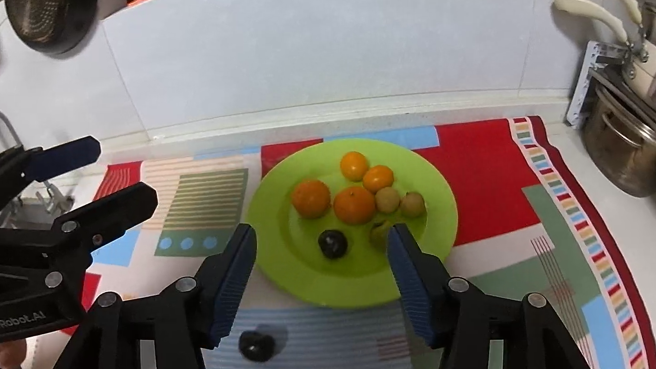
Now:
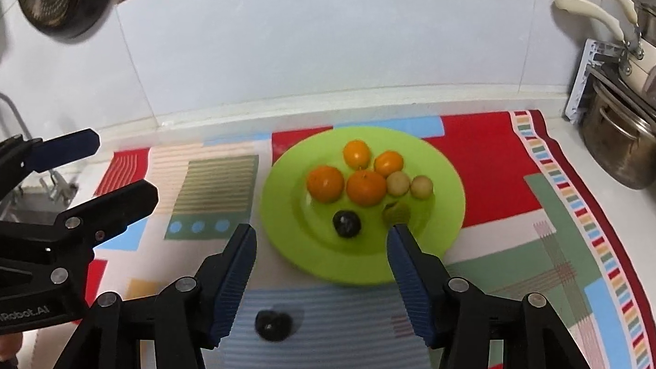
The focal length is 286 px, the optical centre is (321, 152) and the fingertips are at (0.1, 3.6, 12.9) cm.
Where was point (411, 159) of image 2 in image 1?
[402, 174]
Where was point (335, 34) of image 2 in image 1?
[323, 43]
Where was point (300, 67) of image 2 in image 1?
[288, 78]
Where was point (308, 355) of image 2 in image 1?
out of view
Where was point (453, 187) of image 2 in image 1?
[446, 202]
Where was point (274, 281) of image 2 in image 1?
[258, 301]
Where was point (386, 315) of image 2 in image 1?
[372, 337]
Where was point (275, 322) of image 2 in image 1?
[258, 344]
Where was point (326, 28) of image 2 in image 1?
[314, 38]
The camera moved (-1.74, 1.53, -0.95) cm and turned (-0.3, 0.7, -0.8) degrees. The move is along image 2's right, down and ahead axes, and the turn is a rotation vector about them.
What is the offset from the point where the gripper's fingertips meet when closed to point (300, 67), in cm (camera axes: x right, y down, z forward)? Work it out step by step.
Same point in image 1: (288, 78)
Lens distortion: small
Without the rotation = (288, 78) rotated by (0.3, -0.7, 0.8) degrees = (285, 76)
Parallax in x = 285 - 300 = -15 px
Pixels from centre = 285 - 321 = -36 px
Depth = (focal length × move right - pixels from centre × move ahead) / parallax = (286 × (-1.74) - (-36) × (-0.95)) / (-15) = (-497.64 - 34.2) / (-15) = -531.84 / (-15) = 35.5 cm
Right of the camera ≈ -2.7 cm
Down from the camera ≈ -10.9 cm
Offset = (right, down, depth) - fingertips = (-2.7, -10.9, 35.5) - (0.1, 3.6, 12.9) = (-2.8, -14.5, 22.6) cm
Would closing now pinch that exact spot? no
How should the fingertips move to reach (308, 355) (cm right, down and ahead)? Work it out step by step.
Same point in image 1: out of view, so can't triangulate
Depth by eye ≈ 18.5 cm
Right of the camera ≈ -1.0 cm
Down from the camera ≈ 16.2 cm
Offset = (right, down, depth) - fingertips = (-1.0, 16.2, 18.5) - (0.1, 3.6, 12.9) = (-1.1, 12.6, 5.6) cm
Would closing now pinch that exact spot? no
